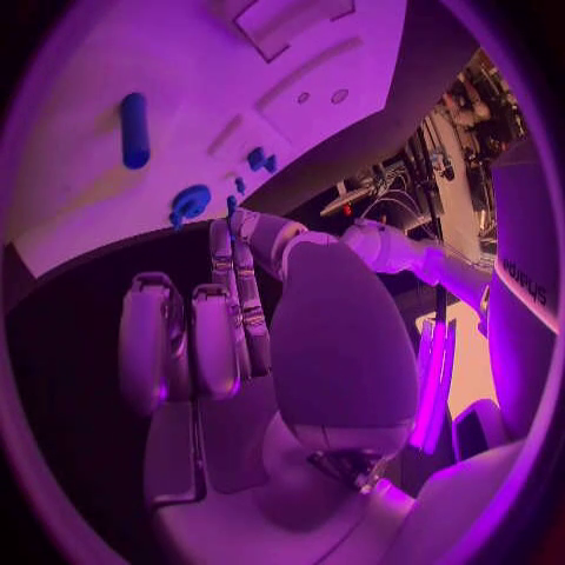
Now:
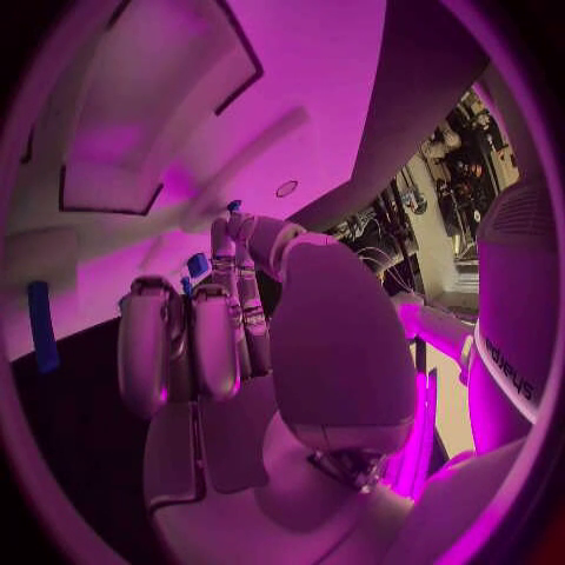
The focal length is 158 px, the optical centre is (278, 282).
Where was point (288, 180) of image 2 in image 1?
[342, 88]
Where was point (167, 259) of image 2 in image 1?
[233, 146]
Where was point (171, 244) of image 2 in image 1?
[244, 125]
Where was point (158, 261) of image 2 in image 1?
[225, 146]
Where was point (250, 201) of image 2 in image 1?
[312, 100]
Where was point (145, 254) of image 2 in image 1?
[220, 131]
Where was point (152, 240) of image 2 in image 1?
[234, 113]
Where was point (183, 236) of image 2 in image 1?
[256, 119]
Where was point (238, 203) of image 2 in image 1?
[306, 96]
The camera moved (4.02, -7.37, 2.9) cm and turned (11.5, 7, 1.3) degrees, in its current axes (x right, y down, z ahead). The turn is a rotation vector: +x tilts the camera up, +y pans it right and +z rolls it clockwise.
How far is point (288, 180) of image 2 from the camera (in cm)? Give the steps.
Match in image 1: (342, 88)
Lens distortion: too large to triangulate
Depth ≈ 12.9 cm
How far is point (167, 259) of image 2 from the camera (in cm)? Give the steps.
Match in image 1: (233, 146)
Lens distortion: too large to triangulate
Depth ≈ 14.0 cm
